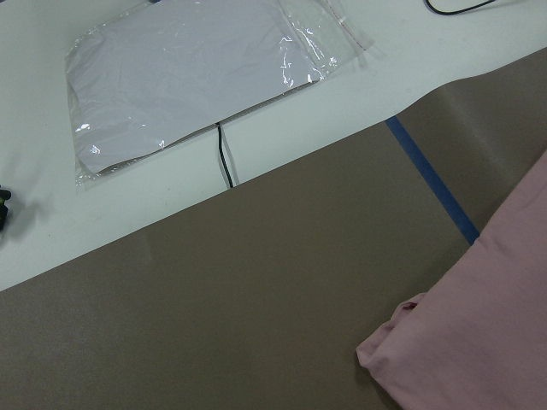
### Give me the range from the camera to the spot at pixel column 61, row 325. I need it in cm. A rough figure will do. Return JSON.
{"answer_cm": 32}

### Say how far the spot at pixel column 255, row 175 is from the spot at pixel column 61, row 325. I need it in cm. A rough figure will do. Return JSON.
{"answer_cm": 25}

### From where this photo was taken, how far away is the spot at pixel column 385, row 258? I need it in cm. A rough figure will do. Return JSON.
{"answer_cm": 29}

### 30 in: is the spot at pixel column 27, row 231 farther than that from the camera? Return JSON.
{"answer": false}

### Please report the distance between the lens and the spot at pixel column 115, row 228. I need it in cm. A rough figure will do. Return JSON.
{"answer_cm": 48}

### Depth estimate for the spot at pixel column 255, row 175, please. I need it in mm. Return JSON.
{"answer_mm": 469}

